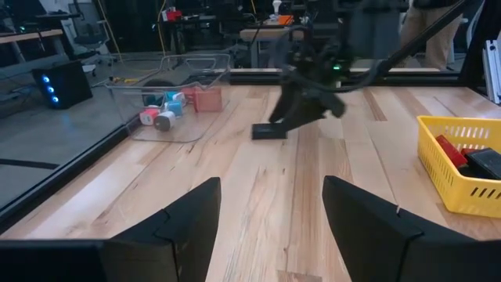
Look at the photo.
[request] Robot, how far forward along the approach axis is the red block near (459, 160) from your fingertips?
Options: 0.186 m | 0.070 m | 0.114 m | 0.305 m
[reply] 0.186 m
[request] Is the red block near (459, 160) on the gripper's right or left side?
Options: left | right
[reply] right
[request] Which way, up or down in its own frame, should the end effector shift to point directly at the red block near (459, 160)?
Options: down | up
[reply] down
